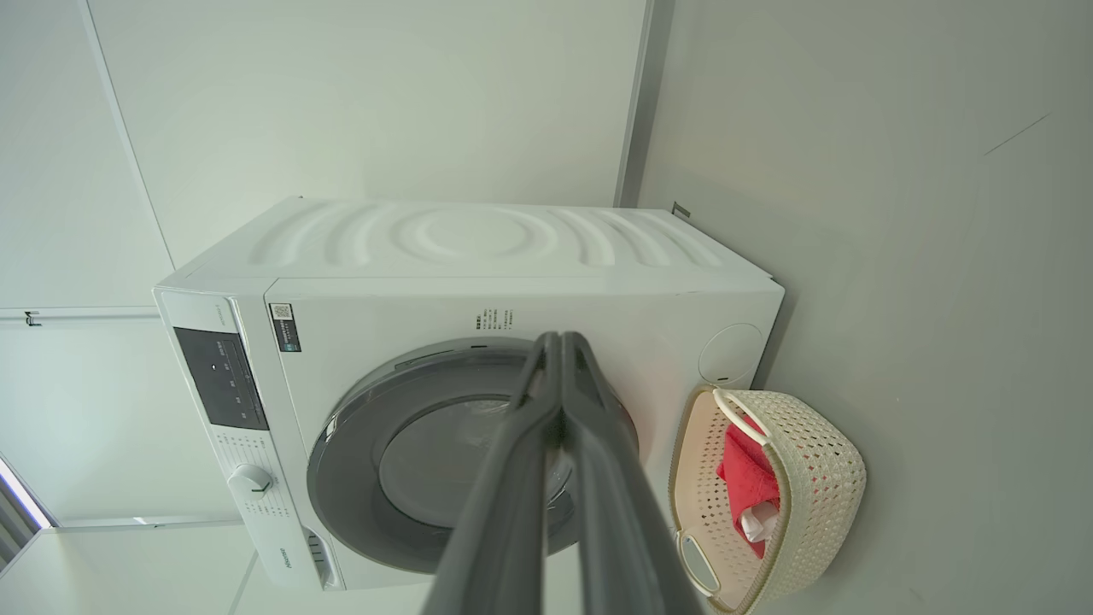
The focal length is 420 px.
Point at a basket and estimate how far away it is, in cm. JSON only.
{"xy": [707, 549], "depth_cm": 61.8}
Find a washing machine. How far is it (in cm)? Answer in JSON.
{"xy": [359, 314], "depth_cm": 47.3}
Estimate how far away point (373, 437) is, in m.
0.524
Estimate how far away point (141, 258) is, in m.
0.944
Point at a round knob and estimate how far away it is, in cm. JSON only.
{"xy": [248, 481], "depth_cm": 52.7}
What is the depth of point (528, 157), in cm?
101.8
